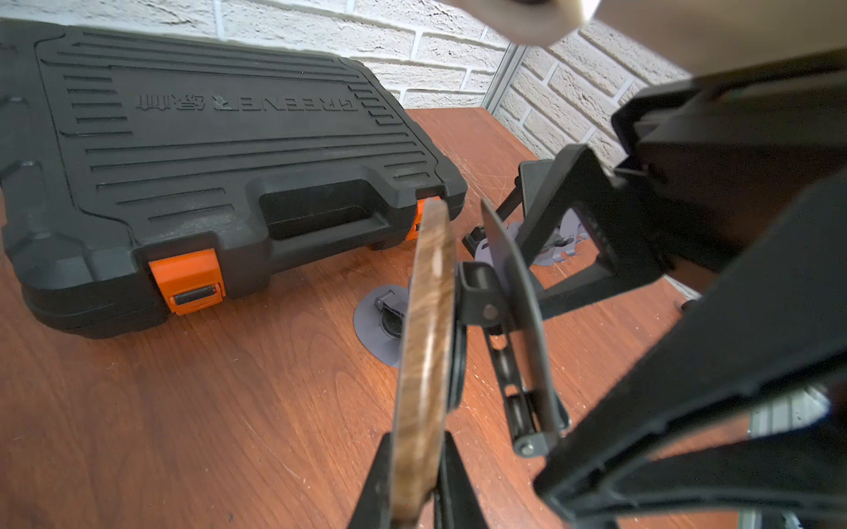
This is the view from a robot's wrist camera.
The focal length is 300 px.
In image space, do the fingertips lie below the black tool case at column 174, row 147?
Yes.
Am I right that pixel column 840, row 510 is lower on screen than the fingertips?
Yes.
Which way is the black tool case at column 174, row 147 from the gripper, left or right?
Left for the black tool case at column 174, row 147.
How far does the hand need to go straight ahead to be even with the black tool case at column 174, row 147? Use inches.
Roughly 7.2 inches ahead of the tips.
